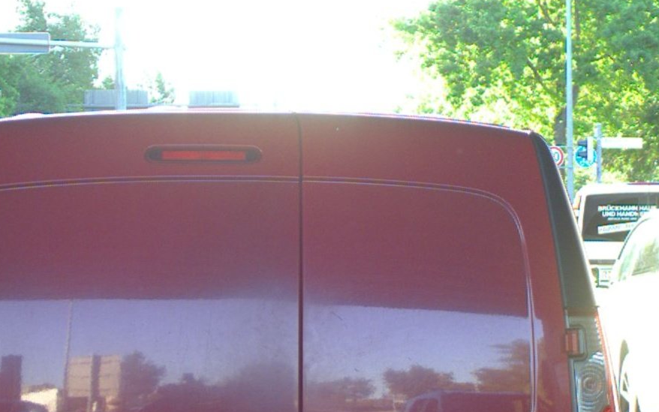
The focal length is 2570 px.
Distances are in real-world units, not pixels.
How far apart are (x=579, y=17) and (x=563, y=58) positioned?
2091mm

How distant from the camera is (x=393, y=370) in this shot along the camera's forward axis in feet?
16.7

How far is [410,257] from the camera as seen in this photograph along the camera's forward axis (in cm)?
515

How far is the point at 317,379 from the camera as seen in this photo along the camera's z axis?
508 cm

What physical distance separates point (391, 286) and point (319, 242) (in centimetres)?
17

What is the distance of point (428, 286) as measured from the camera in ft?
16.9

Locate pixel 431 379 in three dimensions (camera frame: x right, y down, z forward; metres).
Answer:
(0.20, 0.34, 5.09)

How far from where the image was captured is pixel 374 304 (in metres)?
5.10

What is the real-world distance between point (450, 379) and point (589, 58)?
7153 centimetres

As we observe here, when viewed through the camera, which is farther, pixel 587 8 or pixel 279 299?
pixel 587 8

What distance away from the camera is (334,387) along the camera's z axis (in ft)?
16.8

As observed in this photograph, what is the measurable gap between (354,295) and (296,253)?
0.15 metres

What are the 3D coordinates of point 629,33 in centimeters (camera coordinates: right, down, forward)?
(818, -467, 7025)

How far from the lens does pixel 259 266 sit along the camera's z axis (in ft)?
16.8

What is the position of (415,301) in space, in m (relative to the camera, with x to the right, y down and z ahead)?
(0.17, 0.19, 5.14)

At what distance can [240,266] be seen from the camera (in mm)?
5117

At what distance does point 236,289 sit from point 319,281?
0.16 meters

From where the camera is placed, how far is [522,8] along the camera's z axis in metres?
73.1

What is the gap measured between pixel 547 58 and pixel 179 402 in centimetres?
6806
